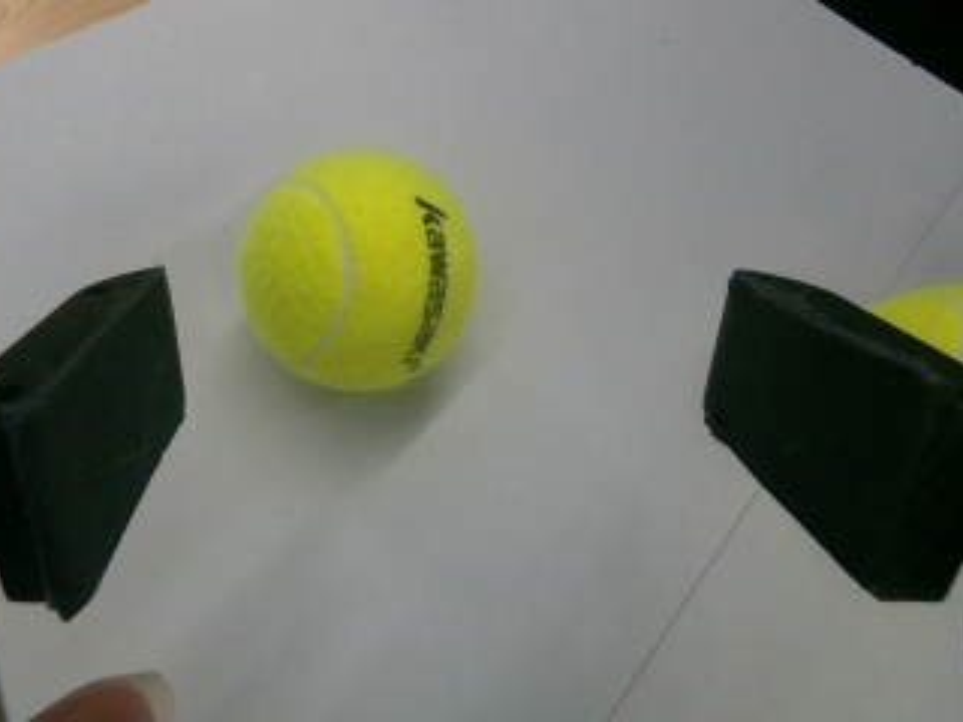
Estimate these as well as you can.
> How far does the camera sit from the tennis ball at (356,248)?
15.6 cm
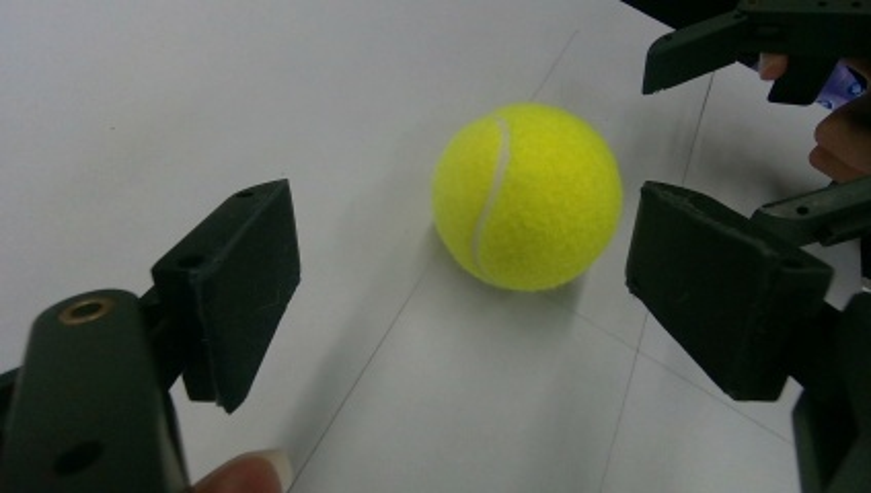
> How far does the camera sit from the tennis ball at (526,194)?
13.4 cm
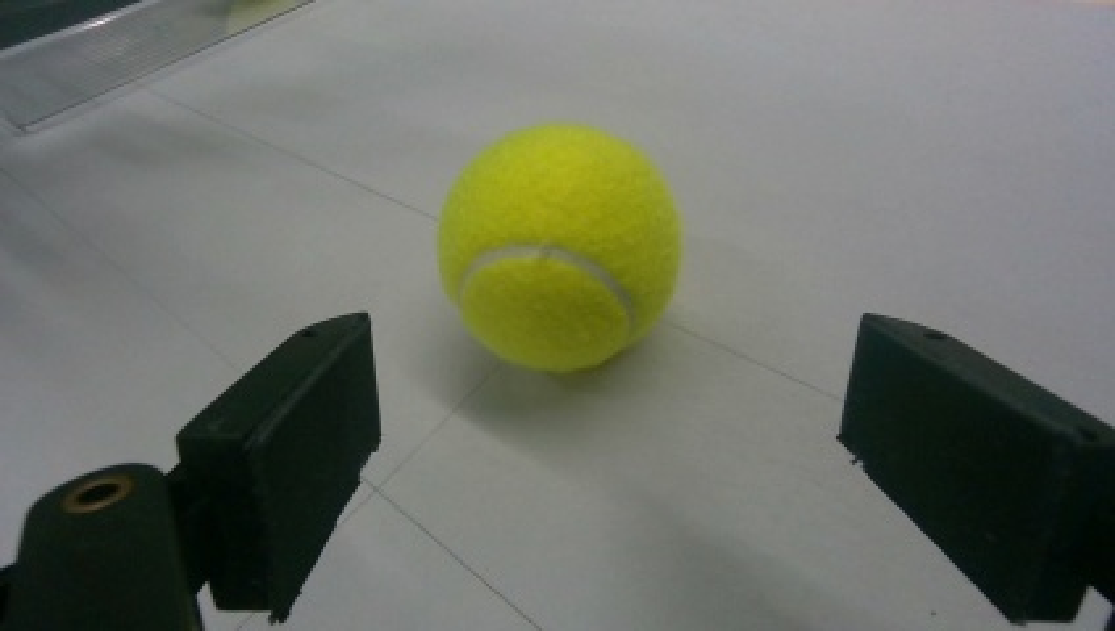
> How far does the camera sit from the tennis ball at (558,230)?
13.0 cm
